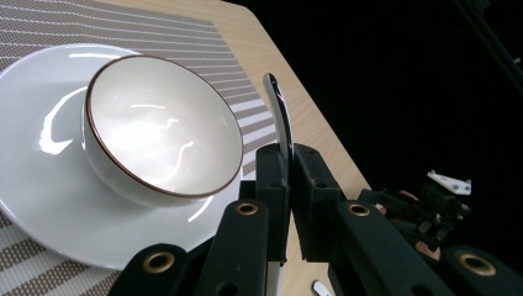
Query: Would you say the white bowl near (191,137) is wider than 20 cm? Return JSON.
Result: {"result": false}
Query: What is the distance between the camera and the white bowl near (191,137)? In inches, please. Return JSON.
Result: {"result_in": 9.1}
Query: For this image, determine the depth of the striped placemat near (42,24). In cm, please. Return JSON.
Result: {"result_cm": 23.1}
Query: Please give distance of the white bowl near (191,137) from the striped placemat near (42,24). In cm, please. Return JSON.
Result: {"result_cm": 16.3}
